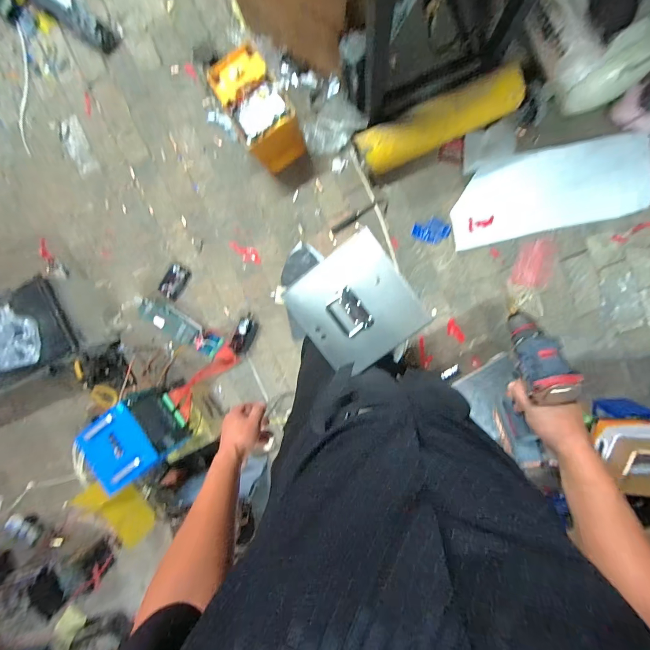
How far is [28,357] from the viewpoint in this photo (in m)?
1.264

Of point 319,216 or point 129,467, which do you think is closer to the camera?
point 129,467

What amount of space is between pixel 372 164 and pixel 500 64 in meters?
0.520

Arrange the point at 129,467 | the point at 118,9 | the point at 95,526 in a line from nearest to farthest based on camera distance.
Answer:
the point at 129,467 < the point at 118,9 < the point at 95,526

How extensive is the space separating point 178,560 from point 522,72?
159.9cm

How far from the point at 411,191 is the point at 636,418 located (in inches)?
45.35

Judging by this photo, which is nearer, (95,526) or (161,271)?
(161,271)

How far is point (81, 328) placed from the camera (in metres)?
1.346

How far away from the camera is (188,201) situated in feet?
4.633

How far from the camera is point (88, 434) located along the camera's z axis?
1.205 m

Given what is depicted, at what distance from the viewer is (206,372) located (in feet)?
4.794

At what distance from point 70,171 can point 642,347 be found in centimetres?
248.3

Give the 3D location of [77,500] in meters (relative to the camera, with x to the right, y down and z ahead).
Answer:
(-1.108, 0.784, 1.467)

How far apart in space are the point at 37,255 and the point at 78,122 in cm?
63.0

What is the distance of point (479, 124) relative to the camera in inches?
48.10

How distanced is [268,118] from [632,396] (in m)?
1.738

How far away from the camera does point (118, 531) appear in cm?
156.4

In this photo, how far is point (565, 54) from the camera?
1.009 metres

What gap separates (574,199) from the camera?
4.120 feet

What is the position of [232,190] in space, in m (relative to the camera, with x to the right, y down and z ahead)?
(-0.394, -0.574, 1.392)

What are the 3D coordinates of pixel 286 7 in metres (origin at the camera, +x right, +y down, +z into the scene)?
(-0.128, -1.044, 1.076)

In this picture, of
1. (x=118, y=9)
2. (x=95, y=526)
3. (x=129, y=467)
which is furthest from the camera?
(x=95, y=526)
